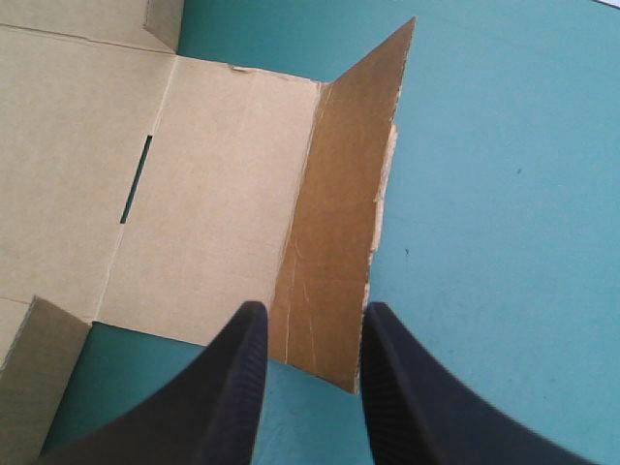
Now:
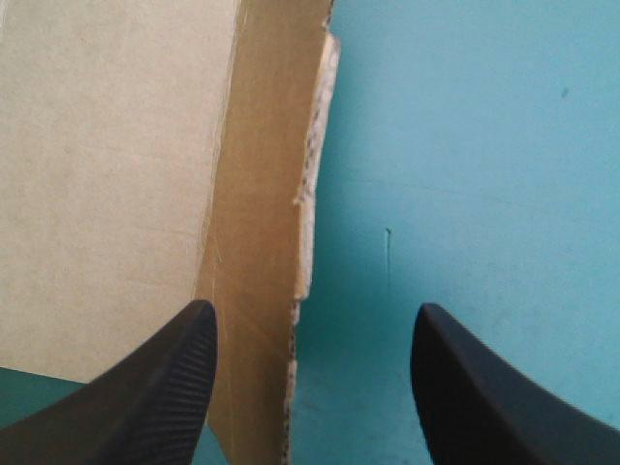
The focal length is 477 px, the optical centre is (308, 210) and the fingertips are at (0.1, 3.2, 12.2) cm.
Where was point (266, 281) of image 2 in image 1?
[347, 252]
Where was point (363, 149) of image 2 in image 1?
[393, 198]
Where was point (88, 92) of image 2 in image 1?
[217, 152]
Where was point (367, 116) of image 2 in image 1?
[396, 177]
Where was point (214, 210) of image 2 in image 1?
[294, 229]
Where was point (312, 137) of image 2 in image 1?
[384, 170]
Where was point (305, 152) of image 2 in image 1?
[381, 177]
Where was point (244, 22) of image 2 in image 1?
[321, 117]
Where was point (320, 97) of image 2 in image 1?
[388, 152]
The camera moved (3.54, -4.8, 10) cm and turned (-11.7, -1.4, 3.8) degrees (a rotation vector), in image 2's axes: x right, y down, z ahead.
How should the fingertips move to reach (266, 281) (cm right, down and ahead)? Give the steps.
Match in image 1: (347, 252)
Lens distortion: small
With the camera's turn undone = (347, 252) rotated by (11.7, 1.4, -3.8) degrees = (358, 151)
Parallax in y = 151 - 281 = -130 px
Pixels from centre = 151 - 210 = -59 px
Depth = (focal length * move down - pixels from centre * move ahead) / parallax = (477 * (-4.8) - (-59) * 10) / (-130) = (-2289.6 - (-590)) / (-130) = -1699.6 / (-130) = 13.1 cm
Right of the camera = (x - centre x) * depth / focal length = (266 - 308) * 13.1 / 477 = -1.2 cm
Down from the camera = (y - centre y) * depth / focal length = (281 - 210) * 13.1 / 477 = 1.9 cm
From the fingertips = (right, down, depth) - fingertips = (-1.2, 1.9, 13.1) - (0.1, 3.2, 12.2) = (-1.3, -1.3, 0.9) cm
Is that point where the fingertips would close? maybe
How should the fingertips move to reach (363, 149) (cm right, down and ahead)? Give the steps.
Match in image 1: (393, 198)
Lens distortion: small
With the camera's turn undone = (393, 198) rotated by (11.7, 1.4, -3.8) degrees = (403, 92)
Parallax in y = 92 - 149 = -57 px
Pixels from centre = 92 - 210 = -118 px
Depth = (focal length * move down - pixels from centre * move ahead) / parallax = (477 * (-4.8) - (-118) * 10) / (-57) = (-2289.6 - (-1180)) / (-57) = -1109.6 / (-57) = 19.5 cm
Right of the camera = (x - centre x) * depth / focal length = (363 - 308) * 19.5 / 477 = 2.2 cm
Down from the camera = (y - centre y) * depth / focal length = (149 - 210) * 19.5 / 477 = -2.5 cm
From the fingertips = (right, down, depth) - fingertips = (2.2, -2.5, 19.5) - (0.1, 3.2, 12.2) = (2.1, -5.7, 7.3) cm
Is that point where the fingertips would close? no
